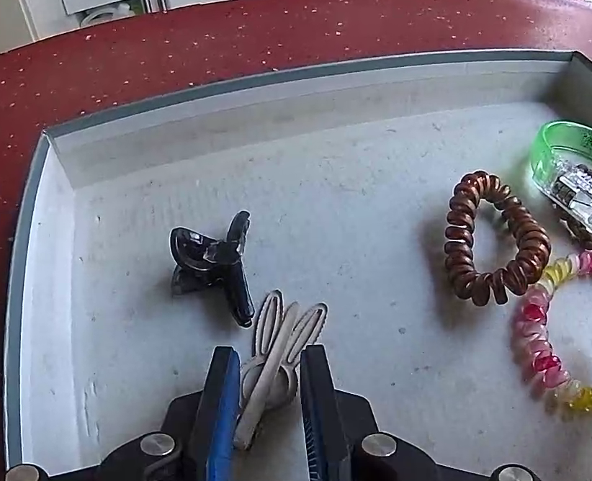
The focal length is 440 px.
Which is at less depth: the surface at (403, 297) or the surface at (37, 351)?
surface at (37, 351)

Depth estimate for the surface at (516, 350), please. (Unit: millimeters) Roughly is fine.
138

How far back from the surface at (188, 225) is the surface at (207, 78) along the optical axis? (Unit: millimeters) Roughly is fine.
71

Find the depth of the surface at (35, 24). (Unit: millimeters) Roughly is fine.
704

